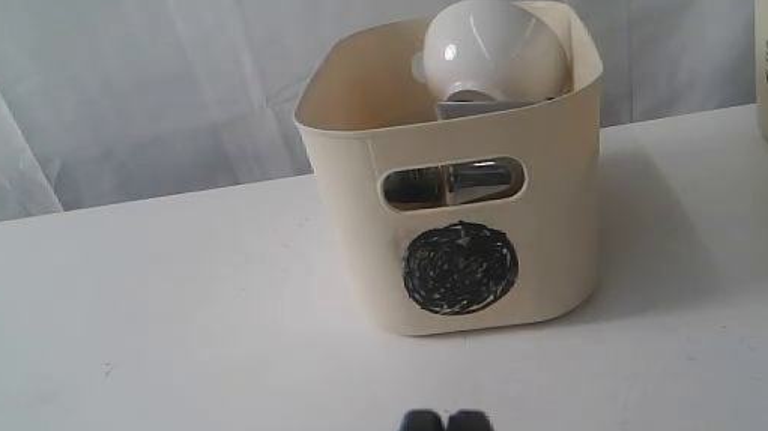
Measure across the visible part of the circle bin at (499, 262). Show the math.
Real span ≈ 15.4 cm
Opposite edges: (321, 193), (596, 152)
Apparent span = √((596 − 321)² + (193 − 152)²) = 278 px
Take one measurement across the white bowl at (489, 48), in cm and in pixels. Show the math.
Real span ≈ 10.3 cm
Opposite edges: (423, 51), (564, 51)
Apparent span = 564 − 423 = 141 px
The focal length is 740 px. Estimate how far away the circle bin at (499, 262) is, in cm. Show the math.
Depth = focal length × real span / apparent span = 740 × 15.4 / 278 = 41.0 cm
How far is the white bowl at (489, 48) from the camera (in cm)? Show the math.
Depth = focal length × real span / apparent span = 740 × 10.3 / 141 = 54.1 cm
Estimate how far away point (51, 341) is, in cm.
53.5
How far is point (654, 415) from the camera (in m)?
0.371
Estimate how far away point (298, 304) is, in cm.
52.5
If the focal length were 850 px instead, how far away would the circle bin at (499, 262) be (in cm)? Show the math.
Depth = focal length × real span / apparent span = 850 × 15.4 / 278 = 47.1 cm
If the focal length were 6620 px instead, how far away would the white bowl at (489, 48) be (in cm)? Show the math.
Depth = focal length × real span / apparent span = 6620 × 10.3 / 141 = 483.6 cm
